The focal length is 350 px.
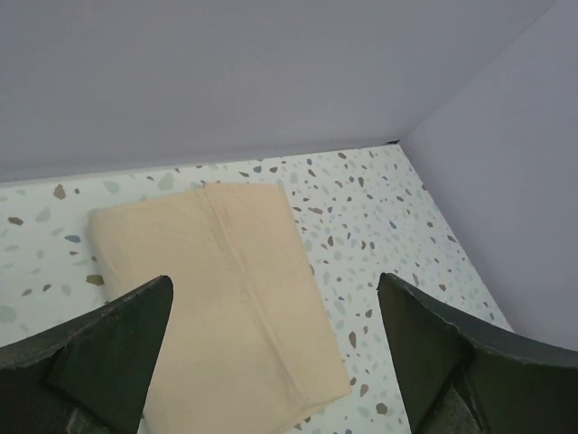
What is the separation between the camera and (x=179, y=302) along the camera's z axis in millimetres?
423

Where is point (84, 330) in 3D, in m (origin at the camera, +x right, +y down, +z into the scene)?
(-0.052, 0.027, 0.086)

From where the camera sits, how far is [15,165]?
39.2 centimetres

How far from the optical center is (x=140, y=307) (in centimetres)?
11.5

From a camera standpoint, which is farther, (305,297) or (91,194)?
(305,297)

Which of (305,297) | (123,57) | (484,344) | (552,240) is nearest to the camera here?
(484,344)

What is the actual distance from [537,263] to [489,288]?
11.0 centimetres

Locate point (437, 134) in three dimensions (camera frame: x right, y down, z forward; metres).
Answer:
(0.342, -0.205, 0.840)

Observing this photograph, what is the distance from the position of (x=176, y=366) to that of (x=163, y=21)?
351 mm

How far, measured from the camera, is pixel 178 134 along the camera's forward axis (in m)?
0.476

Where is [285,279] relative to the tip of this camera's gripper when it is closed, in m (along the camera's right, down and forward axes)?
(-0.005, 0.062, 0.360)

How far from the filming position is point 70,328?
0.088 m

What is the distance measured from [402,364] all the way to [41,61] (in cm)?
36.3

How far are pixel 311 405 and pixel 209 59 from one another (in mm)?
434

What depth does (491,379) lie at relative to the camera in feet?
0.218

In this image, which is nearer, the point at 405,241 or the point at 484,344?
the point at 484,344

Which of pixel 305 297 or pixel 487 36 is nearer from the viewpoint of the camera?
pixel 305 297

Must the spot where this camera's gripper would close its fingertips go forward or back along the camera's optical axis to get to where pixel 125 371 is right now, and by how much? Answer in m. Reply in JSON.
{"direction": "back", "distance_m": 0.045}

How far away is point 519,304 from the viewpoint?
2.531 ft

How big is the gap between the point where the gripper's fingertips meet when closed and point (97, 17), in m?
0.282

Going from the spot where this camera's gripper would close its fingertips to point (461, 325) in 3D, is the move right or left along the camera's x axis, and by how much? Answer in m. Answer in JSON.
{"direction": "right", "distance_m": 0.051}

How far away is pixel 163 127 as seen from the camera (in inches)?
17.67

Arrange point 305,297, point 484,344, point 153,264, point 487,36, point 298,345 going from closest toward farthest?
point 484,344 < point 153,264 < point 298,345 < point 305,297 < point 487,36

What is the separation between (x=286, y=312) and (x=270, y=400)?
0.367ft

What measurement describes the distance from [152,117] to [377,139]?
555 millimetres

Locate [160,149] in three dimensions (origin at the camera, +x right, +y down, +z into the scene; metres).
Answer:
(-0.187, -0.098, 0.488)

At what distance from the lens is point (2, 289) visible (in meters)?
0.345
